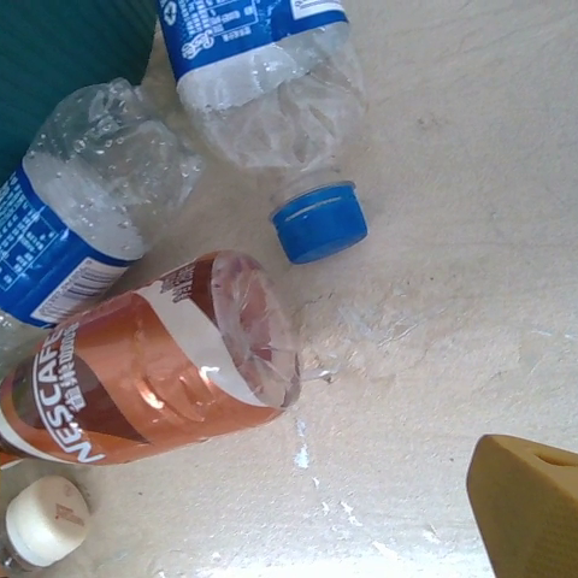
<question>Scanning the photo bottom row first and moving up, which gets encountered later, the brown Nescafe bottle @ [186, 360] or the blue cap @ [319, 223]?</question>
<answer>The blue cap.</answer>
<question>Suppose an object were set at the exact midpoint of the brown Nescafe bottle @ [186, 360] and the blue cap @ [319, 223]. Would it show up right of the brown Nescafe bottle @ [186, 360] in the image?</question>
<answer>Yes.</answer>
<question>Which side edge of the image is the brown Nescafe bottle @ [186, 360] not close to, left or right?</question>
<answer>Right.</answer>
